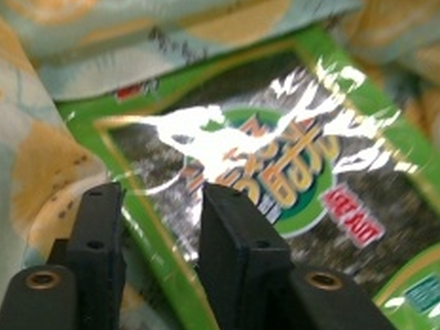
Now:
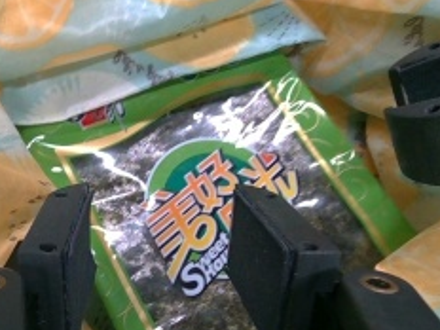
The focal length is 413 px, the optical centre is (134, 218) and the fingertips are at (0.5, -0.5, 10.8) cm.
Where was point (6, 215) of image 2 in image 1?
[51, 175]
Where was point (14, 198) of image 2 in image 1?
[58, 157]
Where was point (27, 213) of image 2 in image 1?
[71, 173]
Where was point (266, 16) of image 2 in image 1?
out of view
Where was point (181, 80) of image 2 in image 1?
[215, 57]
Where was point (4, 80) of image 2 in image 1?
[41, 56]
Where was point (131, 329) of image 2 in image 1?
[180, 291]
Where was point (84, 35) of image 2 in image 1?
[120, 8]
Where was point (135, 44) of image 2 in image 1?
[171, 20]
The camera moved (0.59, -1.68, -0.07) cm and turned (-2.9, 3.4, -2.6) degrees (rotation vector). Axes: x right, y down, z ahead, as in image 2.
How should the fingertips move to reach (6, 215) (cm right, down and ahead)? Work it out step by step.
Match in image 1: (51, 175)
Lens distortion: small
Without the rotation = (51, 175) rotated by (2.9, -3.4, 2.6) degrees = (27, 149)
Disparity in y = 149 - 215 = -66 px
Pixels from centre = 149 - 218 = -69 px
Depth = (focal length * move down - pixels from centre * move ahead) / disparity = (413 * (-1.68) - (-69) * (-0.07)) / (-66) = (-693.84 - 4.83) / (-66) = -698.67 / (-66) = 10.6 cm
Right of the camera = (x - centre x) * depth / focal length = (6 - 134) * 10.6 / 413 = -3.3 cm
Down from the camera = (y - centre y) * depth / focal length = (215 - 218) * 10.6 / 413 = -0.1 cm
Offset = (right, down, depth) - fingertips = (-3.3, -0.1, 10.6) - (0.5, -0.5, 10.8) = (-3.8, 0.4, -0.2) cm
Would closing now pinch that exact spot? maybe
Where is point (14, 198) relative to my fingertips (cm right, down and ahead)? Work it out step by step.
Match in image 1: (58, 157)
Lens distortion: small
Without the rotation = (58, 157) rotated by (2.9, -3.4, 2.6) degrees = (35, 131)
Disparity in y = 131 - 198 = -67 px
Pixels from centre = 131 - 218 = -87 px
Depth = (focal length * move down - pixels from centre * move ahead) / disparity = (413 * (-1.68) - (-87) * (-0.07)) / (-67) = (-693.84 - 6.09) / (-67) = -699.93 / (-67) = 10.4 cm
Right of the camera = (x - centre x) * depth / focal length = (14 - 134) * 10.4 / 413 = -3.0 cm
Down from the camera = (y - centre y) * depth / focal length = (198 - 218) * 10.4 / 413 = -0.5 cm
Offset = (right, down, depth) - fingertips = (-3.0, -0.5, 10.4) - (0.5, -0.5, 10.8) = (-3.5, 0.0, -0.4) cm
Would closing now pinch that exact spot? maybe
